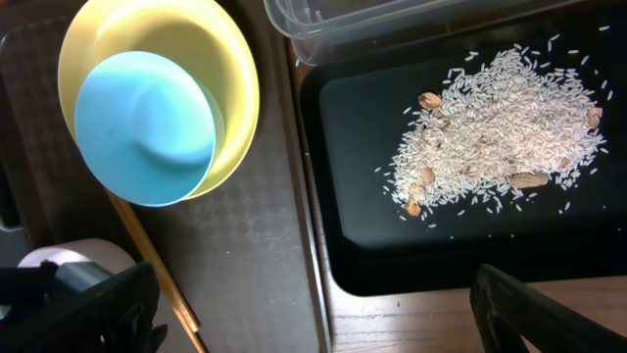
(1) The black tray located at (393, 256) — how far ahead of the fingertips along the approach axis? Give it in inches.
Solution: 6.4
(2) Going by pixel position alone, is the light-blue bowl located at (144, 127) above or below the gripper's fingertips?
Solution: above
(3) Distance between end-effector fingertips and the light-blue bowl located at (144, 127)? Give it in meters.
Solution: 0.264
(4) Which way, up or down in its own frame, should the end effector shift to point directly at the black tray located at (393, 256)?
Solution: down
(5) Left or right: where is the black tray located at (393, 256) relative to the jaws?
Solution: right
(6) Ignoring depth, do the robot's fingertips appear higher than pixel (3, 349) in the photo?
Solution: yes
